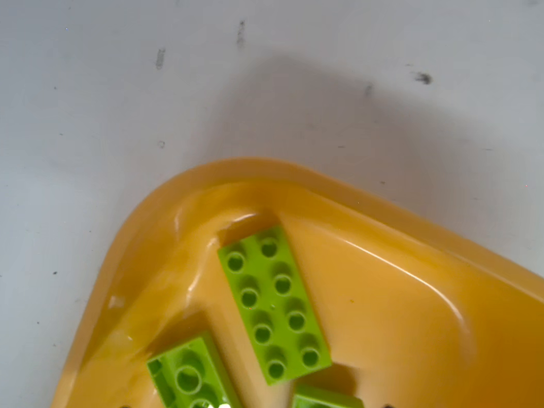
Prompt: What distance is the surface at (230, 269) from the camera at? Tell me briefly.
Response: The z-distance from the camera to the surface at (230, 269) is 153 millimeters.

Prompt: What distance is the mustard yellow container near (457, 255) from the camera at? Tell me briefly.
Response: The z-distance from the camera to the mustard yellow container near (457, 255) is 97 millimeters.

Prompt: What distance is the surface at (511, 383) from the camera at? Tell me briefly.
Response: The z-distance from the camera to the surface at (511, 383) is 136 millimeters.

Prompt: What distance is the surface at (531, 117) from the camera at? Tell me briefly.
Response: The z-distance from the camera to the surface at (531, 117) is 157 millimeters.

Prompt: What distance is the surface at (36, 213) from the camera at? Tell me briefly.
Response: The z-distance from the camera to the surface at (36, 213) is 177 millimeters.

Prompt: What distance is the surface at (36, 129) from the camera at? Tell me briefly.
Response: The z-distance from the camera to the surface at (36, 129) is 175 millimeters.

